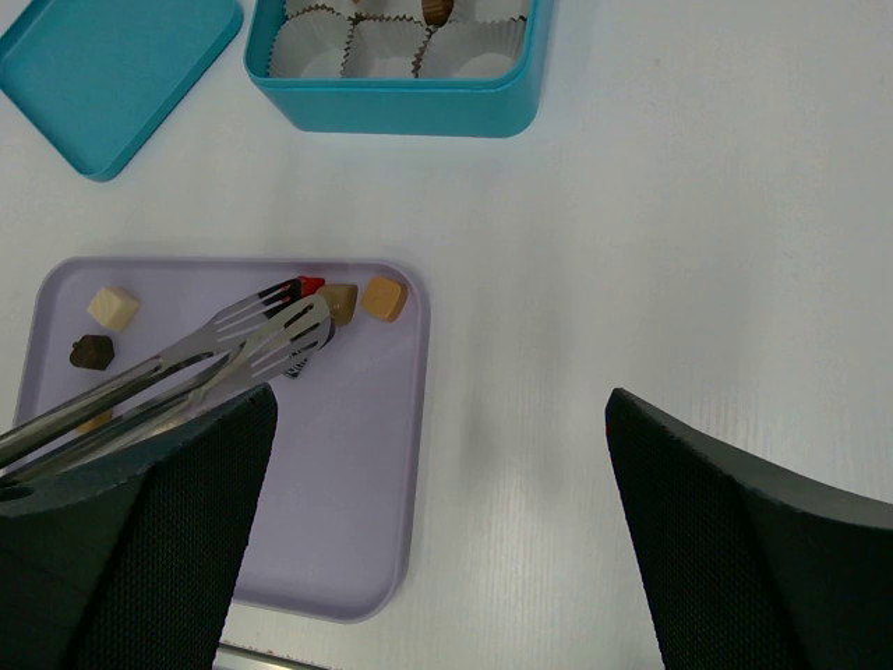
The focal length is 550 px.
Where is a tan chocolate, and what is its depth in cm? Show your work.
Pixel: (385, 296)
Endpoints: (365, 289), (403, 308)
Size in the image = sqrt((403 - 365)^2 + (308 - 289)^2) = 42 px
True size ≈ 2.7 cm
Distance = focal length * true size / size in the image = 550 * 2.7 / 42 = 35.4 cm
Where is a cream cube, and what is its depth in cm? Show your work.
Pixel: (113, 307)
Endpoints: (97, 296), (129, 320)
Size in the image = sqrt((129 - 97)^2 + (320 - 296)^2) = 40 px
True size ≈ 2.8 cm
Distance = focal length * true size / size in the image = 550 * 2.8 / 40 = 38.5 cm
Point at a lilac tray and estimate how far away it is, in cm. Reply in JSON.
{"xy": [327, 554], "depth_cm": 33.7}
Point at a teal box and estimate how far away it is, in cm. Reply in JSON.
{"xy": [466, 108], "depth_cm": 32.7}
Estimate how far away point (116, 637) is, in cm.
8.0
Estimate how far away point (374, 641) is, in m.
0.324
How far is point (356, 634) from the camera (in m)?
0.327
